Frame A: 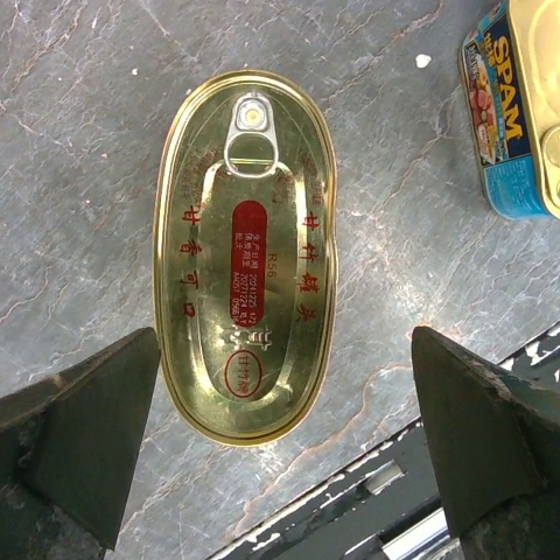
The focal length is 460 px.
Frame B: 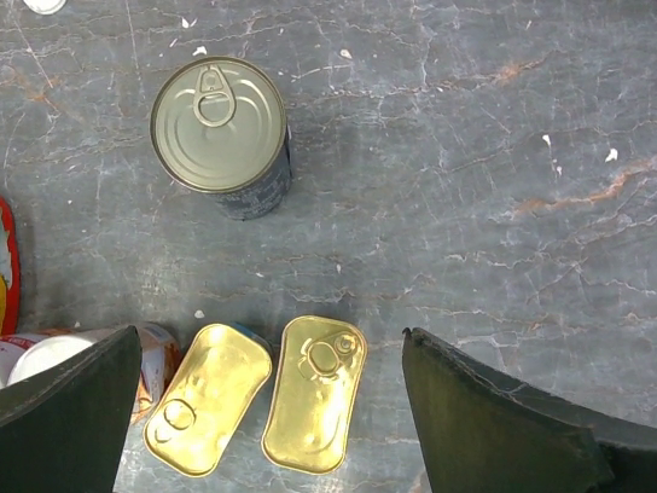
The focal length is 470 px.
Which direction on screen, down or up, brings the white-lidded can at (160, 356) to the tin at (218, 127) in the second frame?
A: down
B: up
B
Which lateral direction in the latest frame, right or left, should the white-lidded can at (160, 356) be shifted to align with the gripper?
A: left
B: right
B
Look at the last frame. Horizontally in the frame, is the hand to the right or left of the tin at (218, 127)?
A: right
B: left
A
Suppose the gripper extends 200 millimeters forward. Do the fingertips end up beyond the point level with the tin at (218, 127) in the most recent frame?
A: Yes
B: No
A
